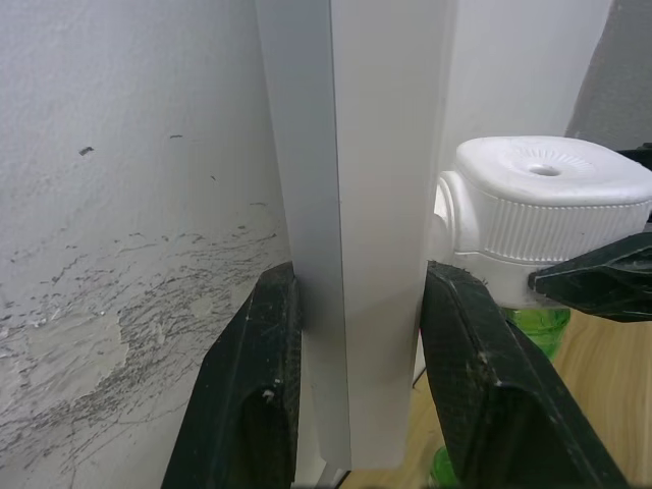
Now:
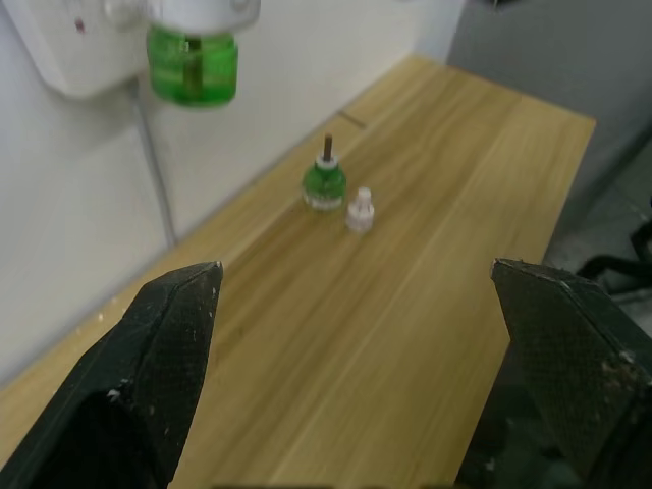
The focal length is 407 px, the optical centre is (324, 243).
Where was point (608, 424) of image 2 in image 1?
on the gripper
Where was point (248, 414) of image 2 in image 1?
out of view
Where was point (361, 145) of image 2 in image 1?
hidden
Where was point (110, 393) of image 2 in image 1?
on the gripper
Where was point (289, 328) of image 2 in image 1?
out of view
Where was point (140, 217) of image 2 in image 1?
out of view
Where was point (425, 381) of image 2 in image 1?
out of view
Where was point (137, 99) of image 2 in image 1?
hidden
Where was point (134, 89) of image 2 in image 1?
hidden
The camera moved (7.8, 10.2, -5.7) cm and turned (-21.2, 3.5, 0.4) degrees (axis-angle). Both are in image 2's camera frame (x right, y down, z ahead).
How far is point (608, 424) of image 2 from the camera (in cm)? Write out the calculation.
In image 1: it moves with the camera, so can't triangulate
Estimated depth ≈ 6.3 cm
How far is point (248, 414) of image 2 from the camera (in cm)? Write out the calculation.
In image 1: out of view, so can't triangulate
Estimated depth ≈ 30.1 cm
